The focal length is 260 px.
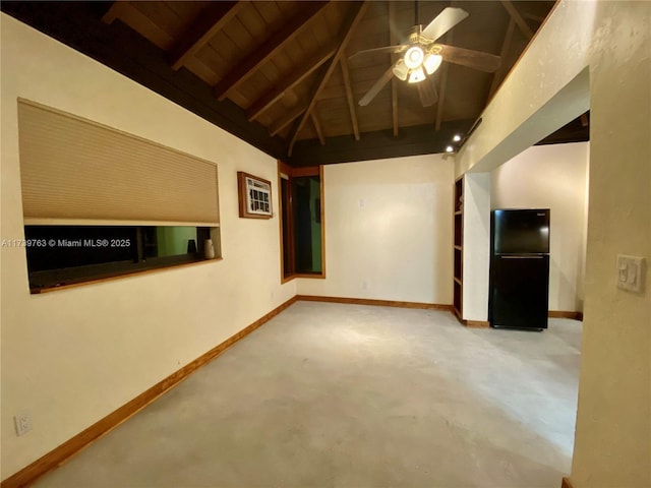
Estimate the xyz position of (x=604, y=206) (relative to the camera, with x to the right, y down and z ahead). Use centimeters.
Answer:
(110, -15, 102)

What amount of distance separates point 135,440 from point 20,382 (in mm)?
723

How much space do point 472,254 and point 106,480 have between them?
3865 millimetres

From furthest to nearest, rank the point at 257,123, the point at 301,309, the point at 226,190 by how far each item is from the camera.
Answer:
the point at 301,309, the point at 257,123, the point at 226,190

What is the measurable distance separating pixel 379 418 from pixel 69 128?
2771 mm

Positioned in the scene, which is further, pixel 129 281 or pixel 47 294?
pixel 129 281

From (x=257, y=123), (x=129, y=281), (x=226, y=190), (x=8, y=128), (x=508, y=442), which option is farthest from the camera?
(x=257, y=123)

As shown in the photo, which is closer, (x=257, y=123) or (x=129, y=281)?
(x=129, y=281)

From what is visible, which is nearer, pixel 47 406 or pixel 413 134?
pixel 47 406

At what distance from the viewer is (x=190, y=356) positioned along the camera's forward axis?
2451mm

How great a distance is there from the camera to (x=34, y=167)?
145 centimetres

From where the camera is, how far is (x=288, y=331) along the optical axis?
3387mm

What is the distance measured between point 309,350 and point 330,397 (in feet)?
2.70

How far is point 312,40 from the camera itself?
9.23ft

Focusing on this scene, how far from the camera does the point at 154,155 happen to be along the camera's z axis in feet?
6.97

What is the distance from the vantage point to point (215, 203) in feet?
9.21

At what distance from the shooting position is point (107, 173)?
5.90ft

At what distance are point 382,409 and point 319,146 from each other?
3.96 metres

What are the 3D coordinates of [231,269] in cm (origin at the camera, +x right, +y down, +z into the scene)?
(-112, 31, 309)

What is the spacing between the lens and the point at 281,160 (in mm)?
4352

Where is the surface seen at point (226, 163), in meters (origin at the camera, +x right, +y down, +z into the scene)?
(-1.14, -0.93, 2.98)

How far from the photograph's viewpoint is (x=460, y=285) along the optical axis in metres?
3.70

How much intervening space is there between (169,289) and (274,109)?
9.05 feet
